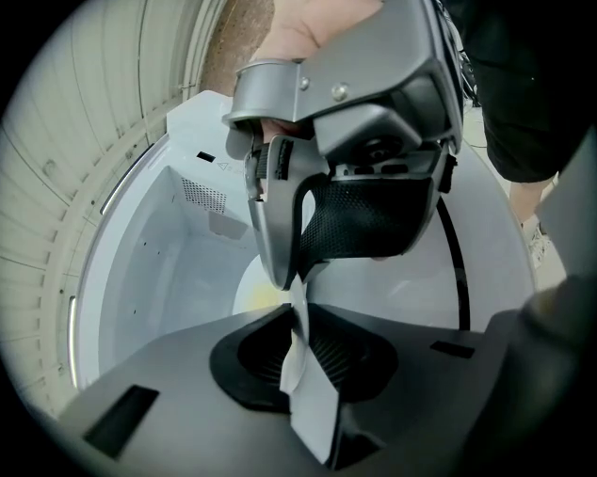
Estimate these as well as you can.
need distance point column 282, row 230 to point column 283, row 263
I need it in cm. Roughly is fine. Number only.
3
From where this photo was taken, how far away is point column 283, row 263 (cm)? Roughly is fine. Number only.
11
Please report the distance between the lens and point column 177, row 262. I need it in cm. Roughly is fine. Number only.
28
